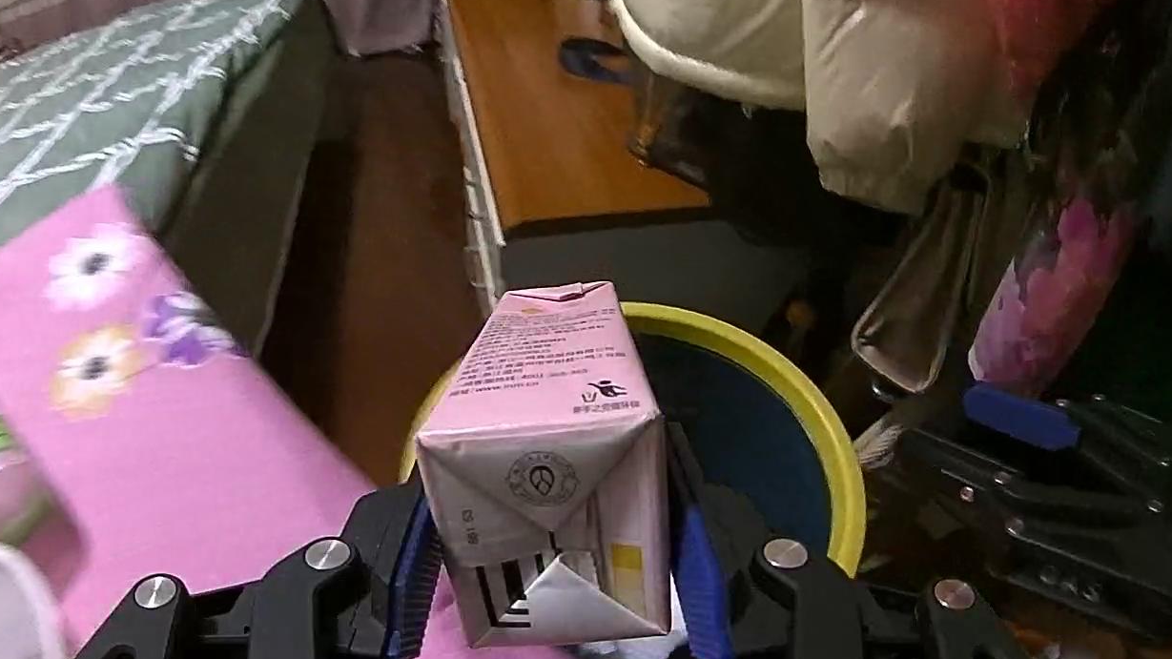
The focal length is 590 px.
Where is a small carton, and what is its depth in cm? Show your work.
Position in the image: (539, 449)
Edge pixels: (423, 478), (663, 455)
Size in the image = √((663 - 423)² + (478 - 455)²) = 241 px
Physical size ≈ 3.8 cm
Distance from the camera = focal length · physical size / size in the image = 590 · 3.8 / 241 = 9.3 cm
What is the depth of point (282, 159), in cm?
121.8
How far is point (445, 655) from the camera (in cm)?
16.7
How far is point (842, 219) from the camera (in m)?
0.447
